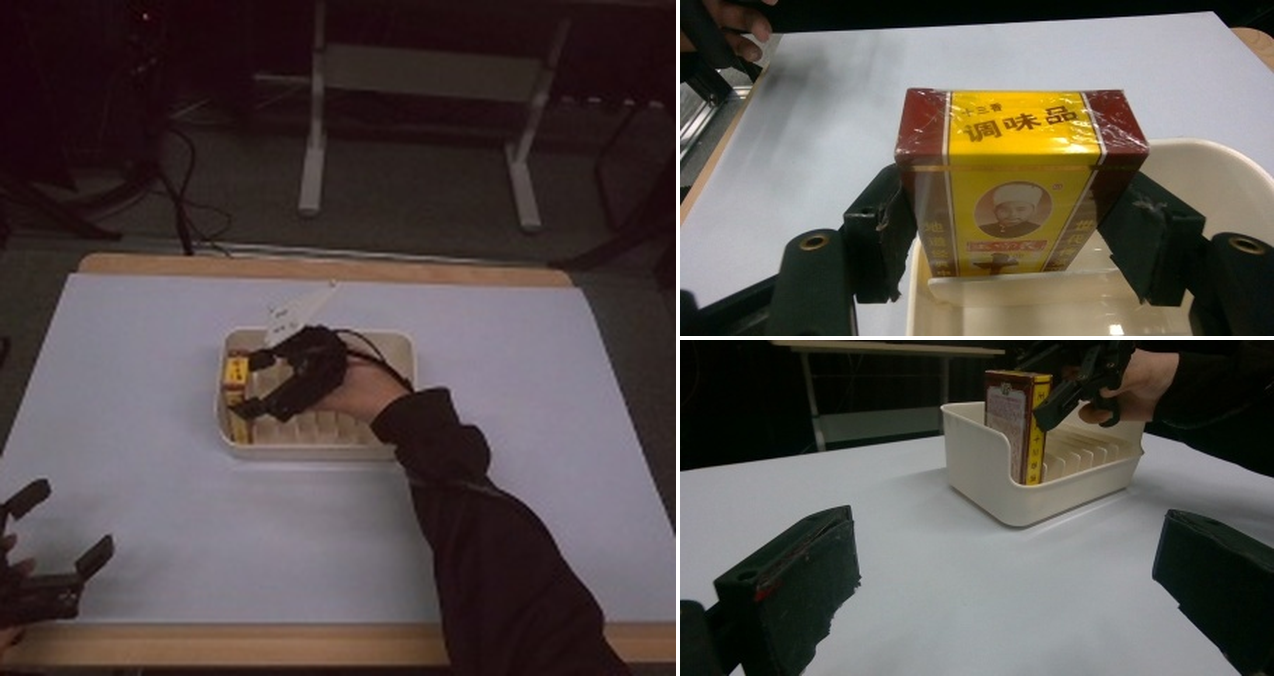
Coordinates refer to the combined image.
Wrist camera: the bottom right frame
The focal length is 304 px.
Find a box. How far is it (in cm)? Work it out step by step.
Location: (1015, 416)
Edge pixels: (1014, 478), (1018, 371)
Size in pixels = √((1018 − 1014)² + (478 − 371)²) = 107 px
Actual size ≈ 8.9 cm
Depth = focal length × actual size / size in pixels = 304 × 8.9 / 107 = 25.3 cm
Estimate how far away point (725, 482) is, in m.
0.338
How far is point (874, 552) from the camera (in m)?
0.248
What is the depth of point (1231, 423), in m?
0.291
